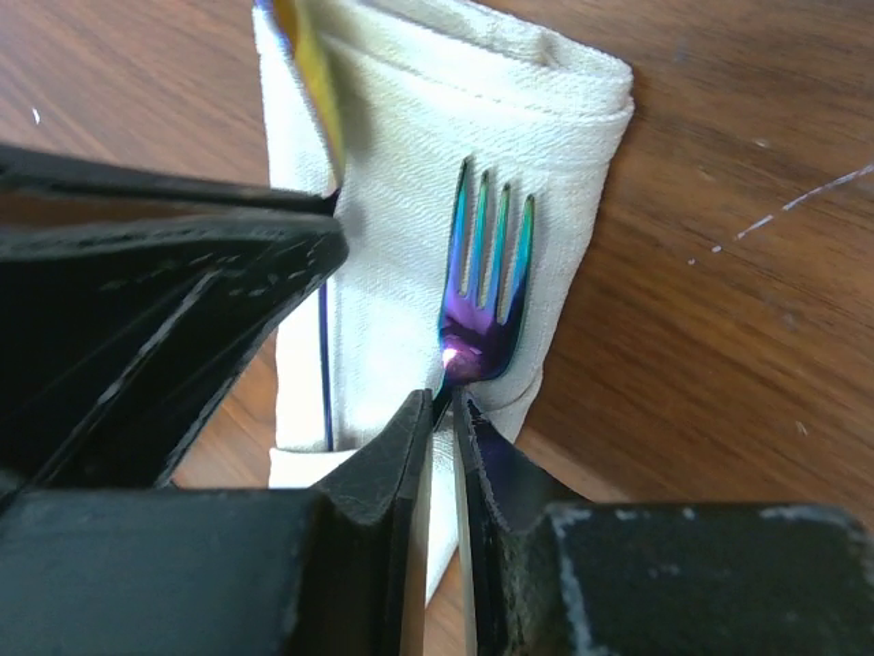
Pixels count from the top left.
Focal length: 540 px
### Pick whichever of the fork at (478, 335) and the cloth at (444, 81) is closer to the fingertips.
fork

